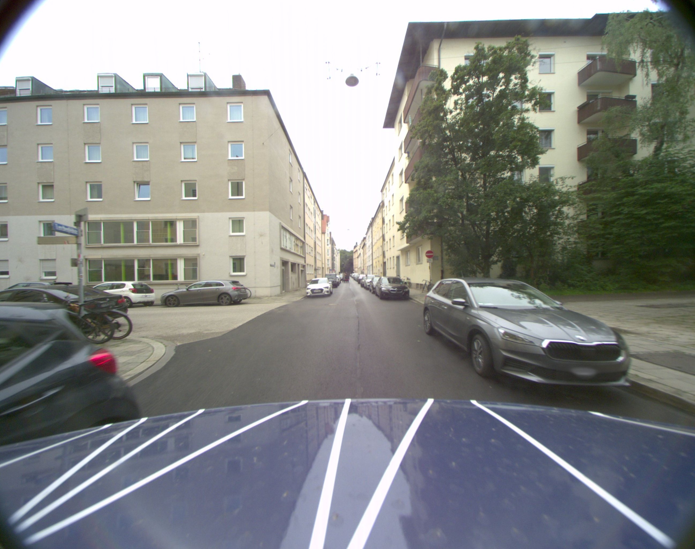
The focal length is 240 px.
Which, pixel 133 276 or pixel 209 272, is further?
pixel 133 276

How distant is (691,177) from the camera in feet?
39.5

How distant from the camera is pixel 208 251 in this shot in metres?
18.1

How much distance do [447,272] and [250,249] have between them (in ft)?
47.5

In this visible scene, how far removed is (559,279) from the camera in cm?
1510

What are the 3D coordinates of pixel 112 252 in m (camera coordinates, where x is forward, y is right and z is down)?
(17.53, -16.73, -1.58)

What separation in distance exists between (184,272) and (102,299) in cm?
1060

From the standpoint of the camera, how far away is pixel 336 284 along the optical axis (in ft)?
108

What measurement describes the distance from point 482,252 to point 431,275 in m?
4.51

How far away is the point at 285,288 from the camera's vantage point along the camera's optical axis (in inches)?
886

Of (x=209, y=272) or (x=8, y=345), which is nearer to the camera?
(x=8, y=345)

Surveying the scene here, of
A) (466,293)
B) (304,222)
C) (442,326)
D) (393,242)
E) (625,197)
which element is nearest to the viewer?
(466,293)

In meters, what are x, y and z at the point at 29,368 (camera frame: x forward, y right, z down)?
(1.40, -1.82, 0.54)

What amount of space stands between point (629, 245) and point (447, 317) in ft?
50.7

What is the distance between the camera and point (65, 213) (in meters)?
17.6

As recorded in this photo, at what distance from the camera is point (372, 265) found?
61.9 metres

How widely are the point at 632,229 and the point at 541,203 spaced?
6032 millimetres

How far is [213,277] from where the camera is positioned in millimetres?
17550

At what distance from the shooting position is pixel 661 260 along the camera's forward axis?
1286 centimetres

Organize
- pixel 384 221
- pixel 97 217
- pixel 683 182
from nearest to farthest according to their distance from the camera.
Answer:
pixel 683 182 < pixel 97 217 < pixel 384 221

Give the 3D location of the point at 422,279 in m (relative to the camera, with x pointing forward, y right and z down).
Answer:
(20.42, 6.25, 0.45)

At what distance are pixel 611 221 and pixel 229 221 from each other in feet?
77.8

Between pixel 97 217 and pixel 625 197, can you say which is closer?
pixel 625 197
